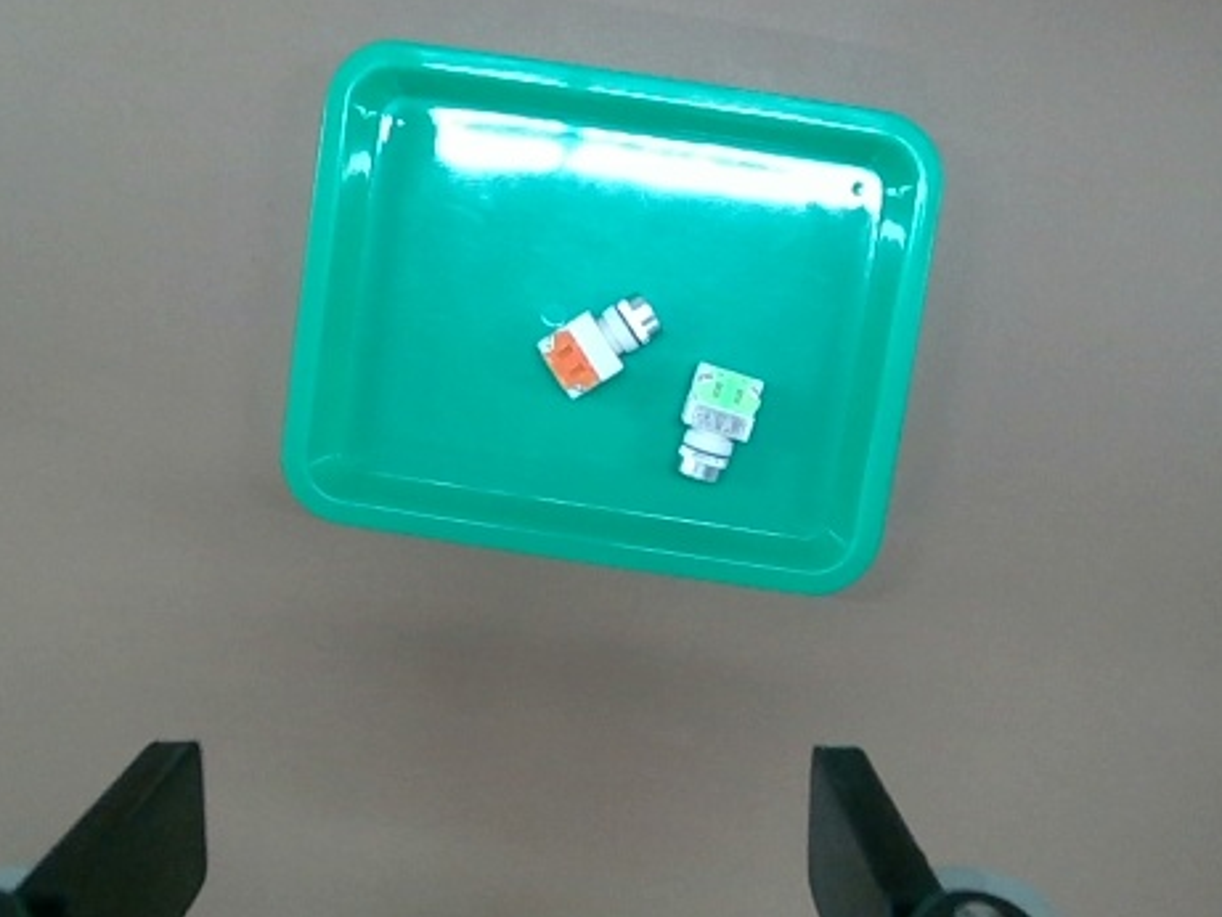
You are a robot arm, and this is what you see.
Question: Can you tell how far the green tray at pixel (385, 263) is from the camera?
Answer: 0.584 metres

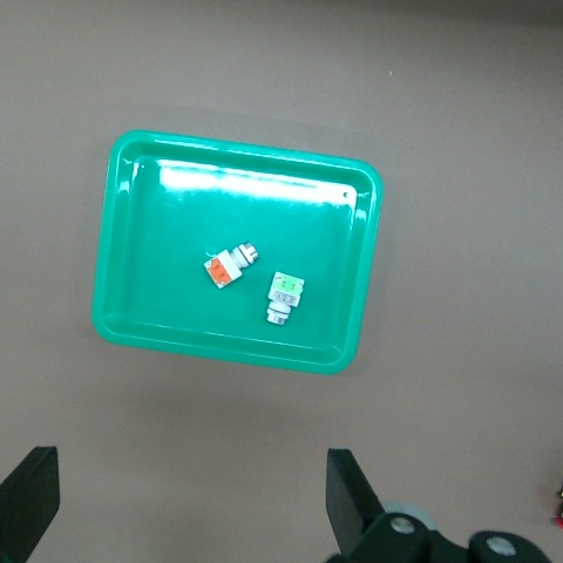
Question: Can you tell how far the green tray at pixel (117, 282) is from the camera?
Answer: 0.580 metres

